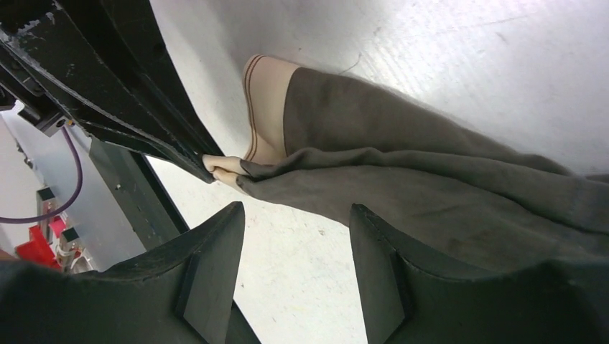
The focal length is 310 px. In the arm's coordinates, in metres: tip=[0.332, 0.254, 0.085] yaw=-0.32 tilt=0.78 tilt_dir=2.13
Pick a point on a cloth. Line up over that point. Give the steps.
Cloth: at (487, 201)
Going straight down, the gripper lands at: (341, 180)
Error right in the picture ≈ 0.073 m
Error up in the picture ≈ 0.004 m
Picture right, in the arm's axes = (cos(yaw), sin(yaw)) = (cos(-0.32), sin(-0.32)) = (0.949, -0.315)
Picture up, in the arm's axes = (-sin(yaw), cos(yaw)) = (0.315, 0.949)
Move = error right · picture right + error up · picture up = 0.073 · (0.949, -0.315) + 0.004 · (0.315, 0.949) = (0.071, -0.019) m
Target = tip + move = (0.332, 0.254) + (0.071, -0.019) = (0.403, 0.235) m
Length of the move = √(0.071² + (-0.019)²) = 0.073 m
Lined up to begin with (within 0.02 m)? 0.073 ≥ 0.02, so no
